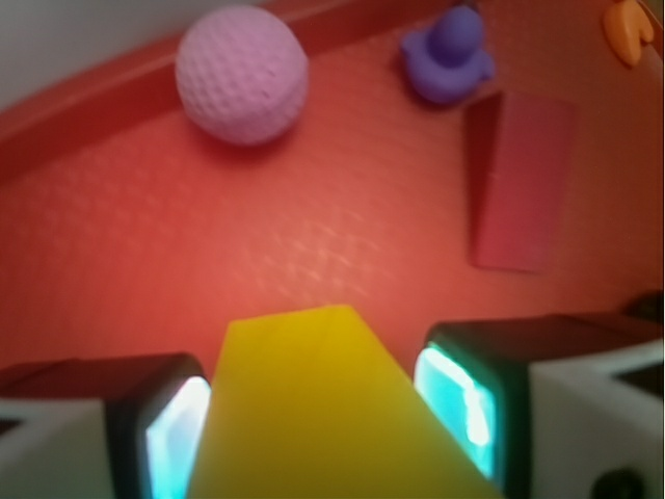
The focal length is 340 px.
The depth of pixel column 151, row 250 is 11.3 cm.
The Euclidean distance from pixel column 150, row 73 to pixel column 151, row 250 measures 5.7 cm.
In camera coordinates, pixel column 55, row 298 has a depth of 10.8 cm.
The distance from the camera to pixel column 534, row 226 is 11.6 cm.
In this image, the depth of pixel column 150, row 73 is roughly 10.7 cm.
